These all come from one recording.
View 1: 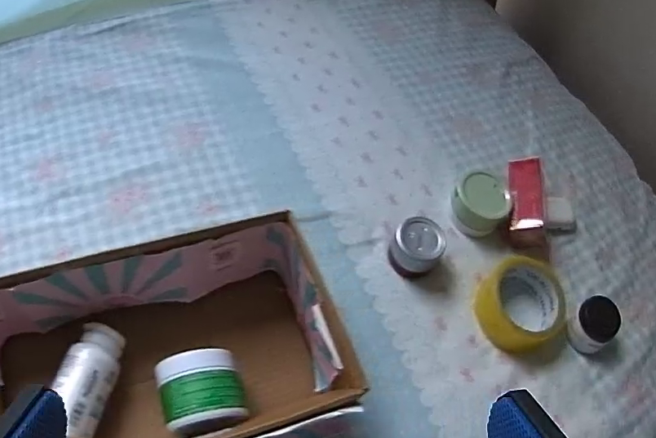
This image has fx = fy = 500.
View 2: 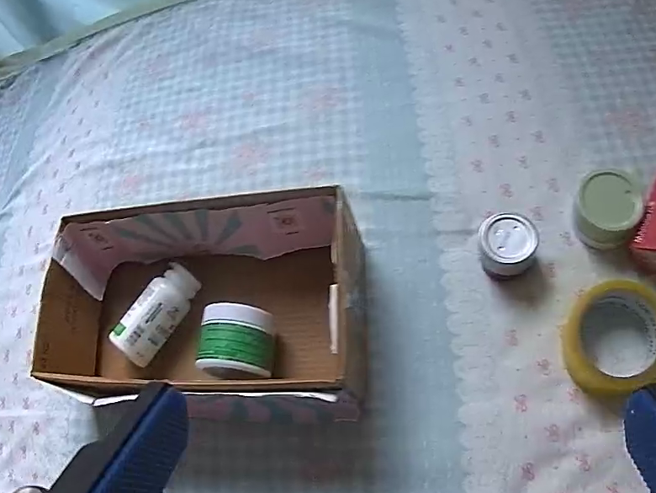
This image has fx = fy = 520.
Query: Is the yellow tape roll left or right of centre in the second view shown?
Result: right
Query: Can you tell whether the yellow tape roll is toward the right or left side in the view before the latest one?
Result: right
